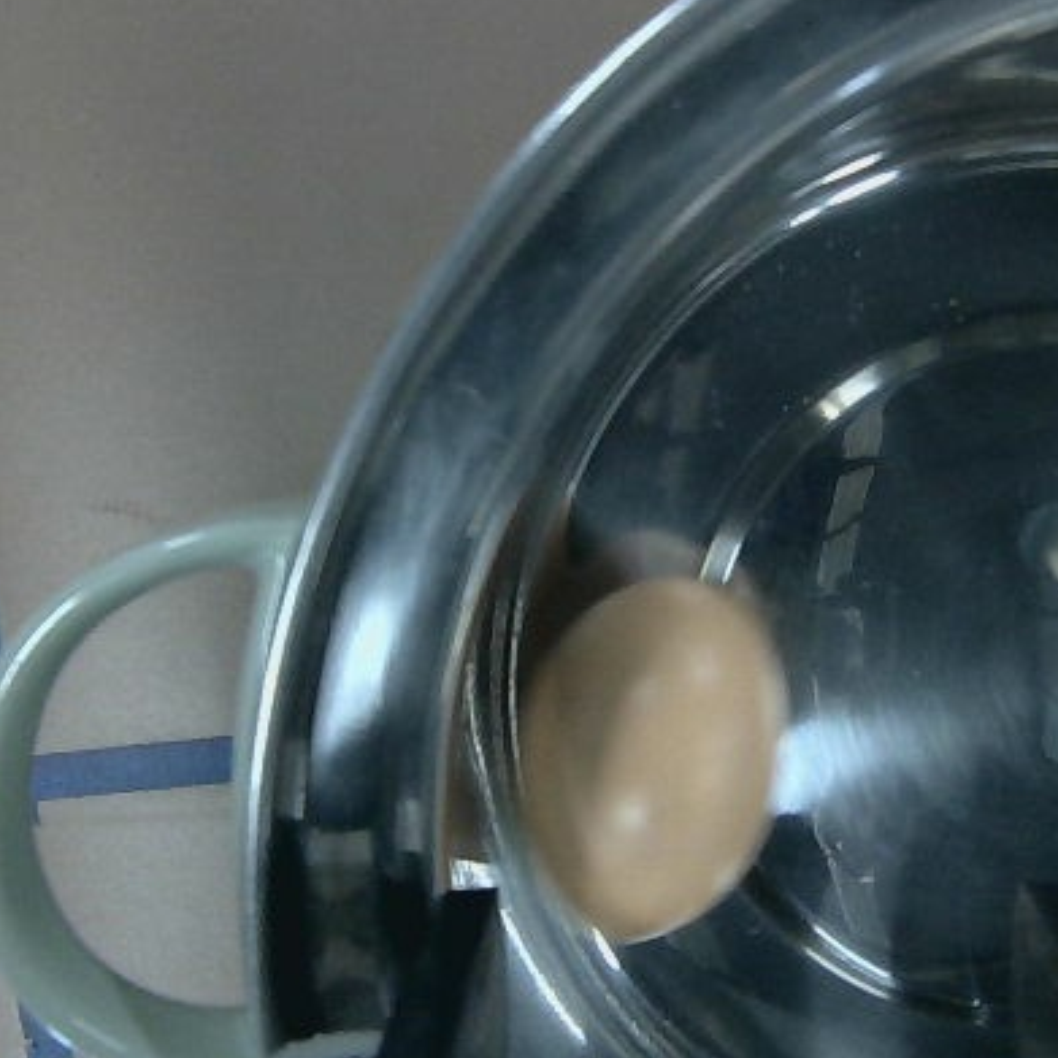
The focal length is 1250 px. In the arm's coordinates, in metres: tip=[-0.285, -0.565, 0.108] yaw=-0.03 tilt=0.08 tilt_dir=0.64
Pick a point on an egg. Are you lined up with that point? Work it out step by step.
Egg: pixel (656, 702)
Going straight down, the gripper lands at: (720, 857)
Offset right in the picture ≈ -0.010 m
Offset up in the picture ≈ 0.025 m
Picture right, in the arm's axes = (cos(yaw), sin(yaw)) = (cos(-0.03), sin(-0.03)) = (1.000, -0.030)
Picture up, in the arm's axes = (-sin(yaw), cos(yaw)) = (0.030, 1.000)
Move = offset right × picture right + offset up × picture up = -0.010 × (1.000, -0.030) + 0.025 × (0.030, 1.000) = (-0.009, 0.025) m
Target = tip + move = (-0.285, -0.565) + (-0.009, 0.025) = (-0.294, -0.540) m
Length of the move = √((-0.009)² + 0.025²) = 0.027 m
Lined up (within 0.02 m)? 0.027 ≥ 0.02, so no
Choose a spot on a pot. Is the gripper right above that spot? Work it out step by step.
Pot: pixel (1010, 274)
Going straight down, the gripper lands at: (720, 857)
Offset right in the picture ≈ 0.058 m
Offset up in the picture ≈ 0.093 m
Picture right, in the arm's axes = (cos(yaw), sin(yaw)) = (cos(-0.03), sin(-0.03)) = (1.000, -0.030)
Picture up, in the arm's axes = (-sin(yaw), cos(yaw)) = (0.030, 1.000)
Move = offset right × picture right + offset up × picture up = 0.058 × (1.000, -0.030) + 0.093 × (0.030, 1.000) = (0.061, 0.091) m
Target = tip + move = (-0.285, -0.565) + (0.061, 0.091) = (-0.224, -0.474) m
Length of the move = √(0.061² + 0.091²) = 0.110 m
Lined up (within 0.02 m)? 0.110 ≥ 0.02, so no
